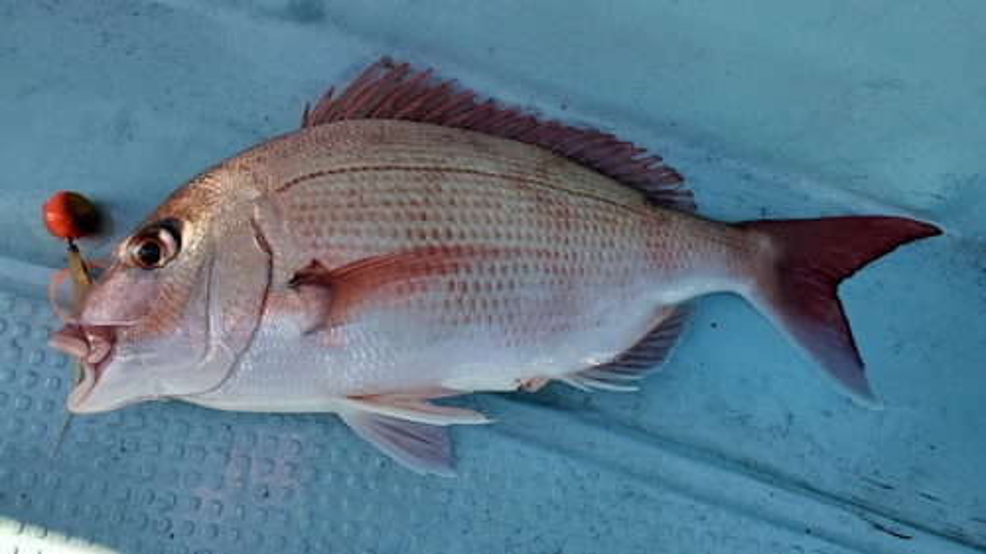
**Is the distance from the camera to the red sea bream greater than the distance to the surface at <501, 6>? Write 1 for yes and 0 for no.**
0

**Work out how far the surface at <50, 123> is from the camera's viewpoint. Report lengths in m. Answer in a sentence.**
Its depth is about 0.427m.

**What's the z-distance of the fishing lure from the camera? Report lengths in m. Answer in a sentence.**
It's 0.400m away.

**Is the surface at <586, 109> out past 1m from the camera? Write 1 for yes and 0 for no.**
0

